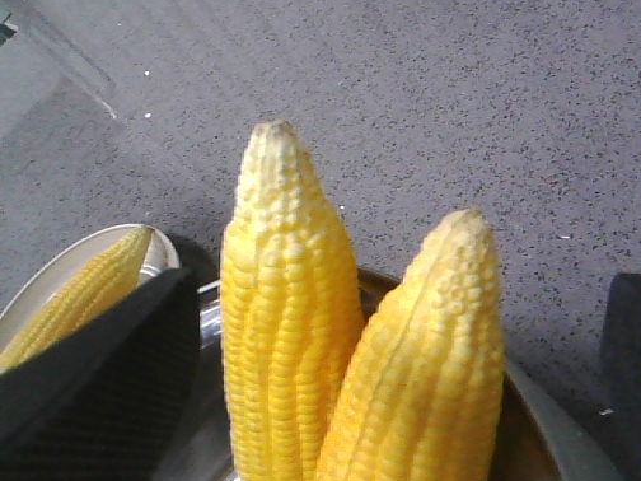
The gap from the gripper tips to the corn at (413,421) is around 49 millimeters.
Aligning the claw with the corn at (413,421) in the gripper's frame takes 2 millimeters to the right and 44 millimeters down.
